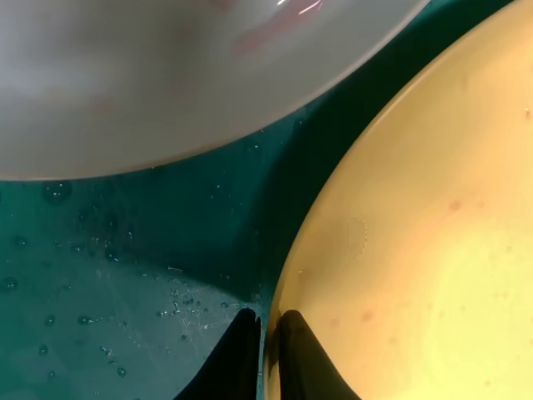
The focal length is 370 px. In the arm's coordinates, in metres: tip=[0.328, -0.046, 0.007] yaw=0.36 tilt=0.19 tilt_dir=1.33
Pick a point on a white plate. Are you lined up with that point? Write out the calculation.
White plate: pixel (72, 85)
Where the gripper would land: (262, 307)
Gap right in the picture ≈ -0.041 m
Gap up in the picture ≈ 0.060 m
Picture right, in the arm's axes = (cos(yaw), sin(yaw)) = (cos(0.36), sin(0.36)) = (0.936, 0.352)
Picture up, in the arm's axes = (-sin(yaw), cos(yaw)) = (-0.352, 0.936)
Move = gap right × picture right + gap up × picture up = -0.041 × (0.936, 0.352) + 0.060 × (-0.352, 0.936) = (-0.059, 0.042) m
Target = tip + move = (0.328, -0.046) + (-0.059, 0.042) = (0.269, -0.004) m
Length of the move = √((-0.059)² + 0.042²) = 0.072 m
Lined up (within 0.02 m)? 0.072 ≥ 0.02, so no
